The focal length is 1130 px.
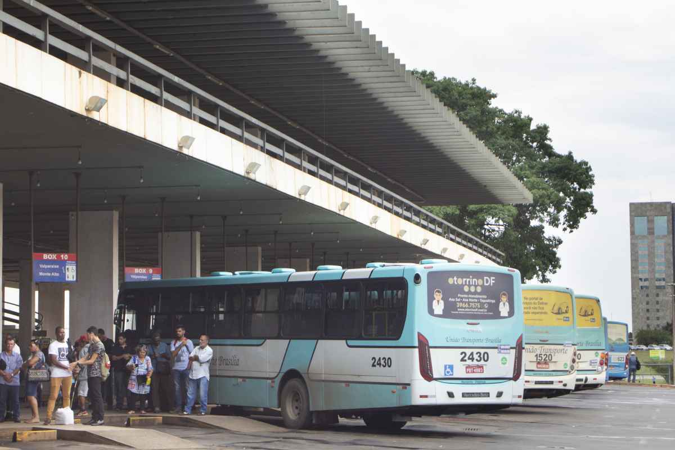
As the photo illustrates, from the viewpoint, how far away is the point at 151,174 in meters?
24.4

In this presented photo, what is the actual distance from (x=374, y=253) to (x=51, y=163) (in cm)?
2555

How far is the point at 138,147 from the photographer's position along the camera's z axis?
2091 centimetres

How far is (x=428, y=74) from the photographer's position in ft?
216

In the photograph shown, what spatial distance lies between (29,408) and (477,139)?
22065mm

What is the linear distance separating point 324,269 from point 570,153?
4555 cm

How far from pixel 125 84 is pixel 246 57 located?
30.5 ft

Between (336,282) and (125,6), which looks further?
(125,6)

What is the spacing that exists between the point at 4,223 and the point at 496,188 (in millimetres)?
23054

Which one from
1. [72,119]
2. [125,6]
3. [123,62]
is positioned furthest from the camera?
[123,62]

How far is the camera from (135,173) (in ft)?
79.7

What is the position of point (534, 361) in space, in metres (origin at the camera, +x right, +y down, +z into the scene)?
(4.86, 3.37, 27.77)

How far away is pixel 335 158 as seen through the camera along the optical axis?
43844 millimetres

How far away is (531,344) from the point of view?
92.0 feet

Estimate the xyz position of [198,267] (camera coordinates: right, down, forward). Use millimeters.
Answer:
(-4090, 1248, 33062)

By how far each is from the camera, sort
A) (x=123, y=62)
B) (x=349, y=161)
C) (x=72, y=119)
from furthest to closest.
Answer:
(x=349, y=161)
(x=123, y=62)
(x=72, y=119)

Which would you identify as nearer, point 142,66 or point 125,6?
point 142,66

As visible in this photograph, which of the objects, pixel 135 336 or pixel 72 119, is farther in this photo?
pixel 135 336

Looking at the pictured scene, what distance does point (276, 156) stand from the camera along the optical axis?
3462cm

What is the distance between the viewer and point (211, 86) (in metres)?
32.1

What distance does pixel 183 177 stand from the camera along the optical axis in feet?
81.9

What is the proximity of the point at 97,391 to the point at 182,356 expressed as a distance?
326 cm

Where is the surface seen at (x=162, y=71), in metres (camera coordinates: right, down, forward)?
(-3.22, -2.84, 20.75)
